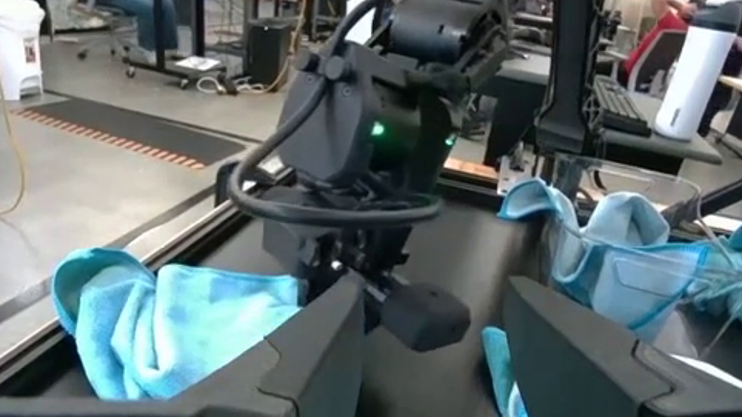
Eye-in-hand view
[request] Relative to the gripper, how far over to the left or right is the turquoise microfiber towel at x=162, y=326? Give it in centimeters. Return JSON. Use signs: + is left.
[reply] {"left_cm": 16.8}
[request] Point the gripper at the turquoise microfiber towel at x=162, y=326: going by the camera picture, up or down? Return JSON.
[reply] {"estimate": "down"}
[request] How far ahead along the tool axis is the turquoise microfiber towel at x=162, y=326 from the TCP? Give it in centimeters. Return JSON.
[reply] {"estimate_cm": 19.7}
